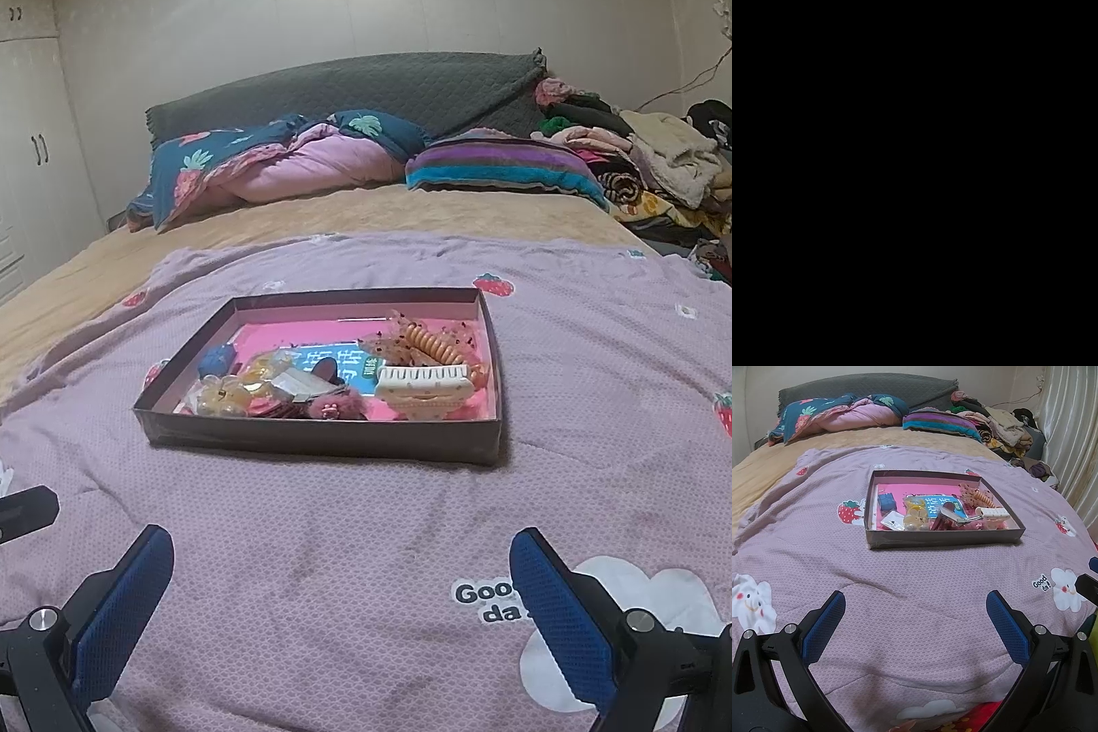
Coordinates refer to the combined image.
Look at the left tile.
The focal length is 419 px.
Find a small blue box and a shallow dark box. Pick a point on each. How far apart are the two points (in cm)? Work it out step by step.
Small blue box: pixel (216, 360), depth ≈ 39.9 cm
Shallow dark box: pixel (317, 439), depth ≈ 30.0 cm
Offset across the image ≈ 13.0 cm
Depth offset = 39.9 - 30.0 = 9.9 cm
Distance = √(offset across the image² + depth offset²) = √(13.0² + 9.9²) = 16.3 cm
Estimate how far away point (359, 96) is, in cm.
161.6
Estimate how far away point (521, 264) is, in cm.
54.9
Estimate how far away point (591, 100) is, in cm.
124.3
